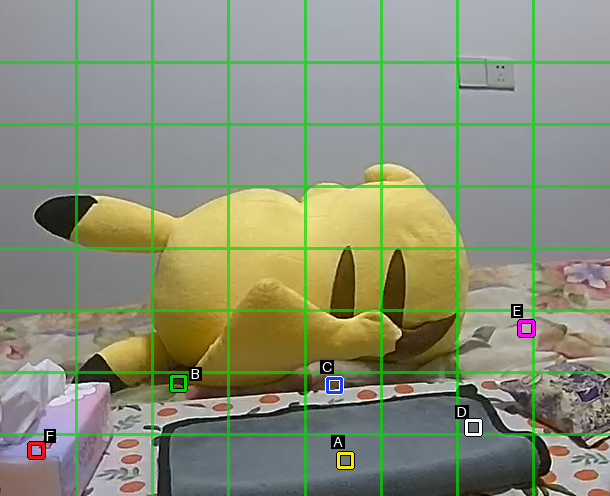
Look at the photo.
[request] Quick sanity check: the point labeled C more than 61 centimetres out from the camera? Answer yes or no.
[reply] Yes
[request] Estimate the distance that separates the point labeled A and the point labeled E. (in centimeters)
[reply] About 51 centimetres
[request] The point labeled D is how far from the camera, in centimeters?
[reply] About 56 centimetres
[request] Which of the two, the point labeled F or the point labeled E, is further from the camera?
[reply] The point labeled E
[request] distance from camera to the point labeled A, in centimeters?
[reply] About 50 centimetres
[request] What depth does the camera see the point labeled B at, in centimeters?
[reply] About 78 centimetres
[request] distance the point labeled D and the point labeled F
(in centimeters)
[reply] About 36 centimetres
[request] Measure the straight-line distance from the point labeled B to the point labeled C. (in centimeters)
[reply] About 18 centimetres
